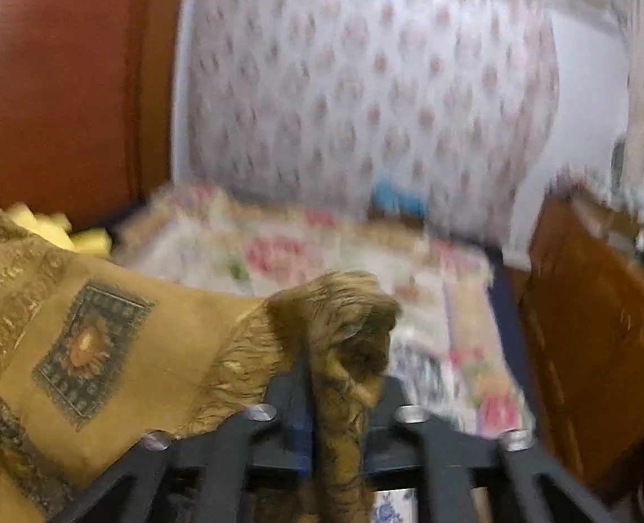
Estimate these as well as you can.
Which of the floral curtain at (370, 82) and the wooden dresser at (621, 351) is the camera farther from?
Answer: floral curtain
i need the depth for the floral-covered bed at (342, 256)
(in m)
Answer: 1.211
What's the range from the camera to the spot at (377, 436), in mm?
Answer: 73
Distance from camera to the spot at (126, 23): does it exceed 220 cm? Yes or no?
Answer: No.
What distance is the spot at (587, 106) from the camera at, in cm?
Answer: 140.8
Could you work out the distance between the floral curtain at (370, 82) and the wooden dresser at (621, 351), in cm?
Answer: 176.9
